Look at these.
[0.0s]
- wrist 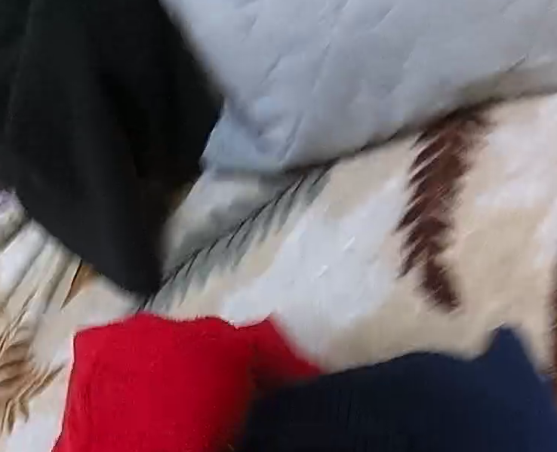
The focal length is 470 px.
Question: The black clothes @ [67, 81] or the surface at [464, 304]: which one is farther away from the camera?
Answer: the black clothes @ [67, 81]

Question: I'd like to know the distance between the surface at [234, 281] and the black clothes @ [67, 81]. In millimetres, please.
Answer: about 161 mm

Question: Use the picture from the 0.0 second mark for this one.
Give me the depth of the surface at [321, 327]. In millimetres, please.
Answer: about 215 mm

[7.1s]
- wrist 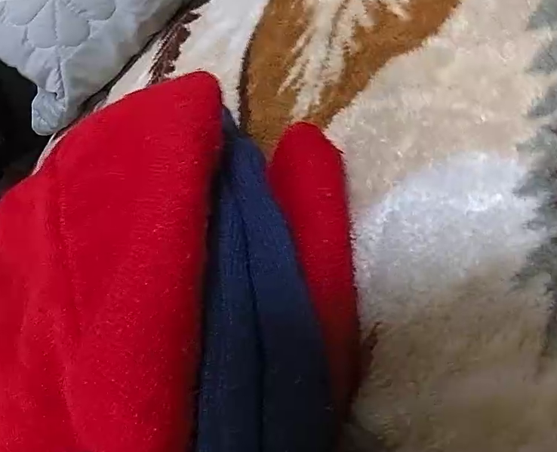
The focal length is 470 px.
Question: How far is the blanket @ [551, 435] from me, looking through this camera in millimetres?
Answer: about 65 mm

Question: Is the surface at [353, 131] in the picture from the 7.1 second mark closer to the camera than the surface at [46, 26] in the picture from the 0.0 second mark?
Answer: yep

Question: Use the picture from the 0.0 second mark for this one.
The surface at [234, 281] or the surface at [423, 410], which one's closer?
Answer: the surface at [423, 410]

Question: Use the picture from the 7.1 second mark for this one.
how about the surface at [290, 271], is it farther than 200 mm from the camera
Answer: nope

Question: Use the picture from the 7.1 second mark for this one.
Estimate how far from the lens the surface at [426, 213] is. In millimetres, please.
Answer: about 106 mm

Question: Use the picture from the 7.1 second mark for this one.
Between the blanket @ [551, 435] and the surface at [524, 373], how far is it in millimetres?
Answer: about 13 mm

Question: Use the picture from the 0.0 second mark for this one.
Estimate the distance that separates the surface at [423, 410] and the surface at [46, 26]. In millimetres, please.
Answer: about 299 mm

